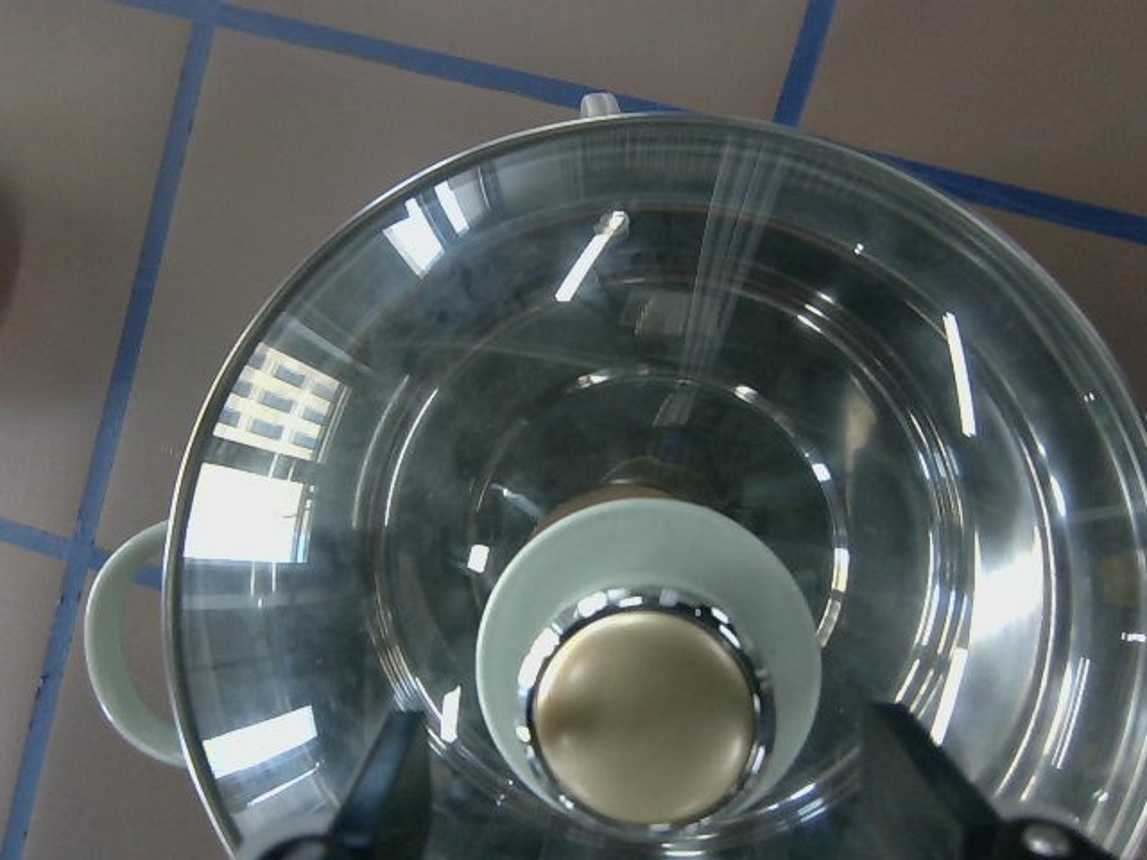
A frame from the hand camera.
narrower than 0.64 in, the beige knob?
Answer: no
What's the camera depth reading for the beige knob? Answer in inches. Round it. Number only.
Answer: 6
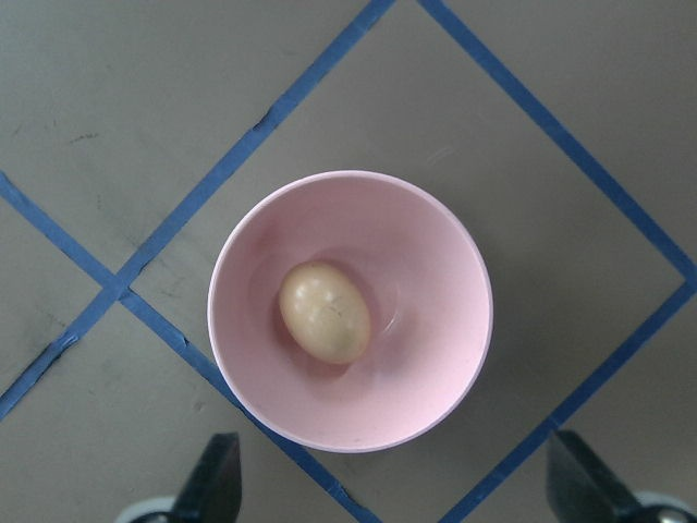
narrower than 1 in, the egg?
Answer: no
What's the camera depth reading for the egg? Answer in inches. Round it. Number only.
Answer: 10
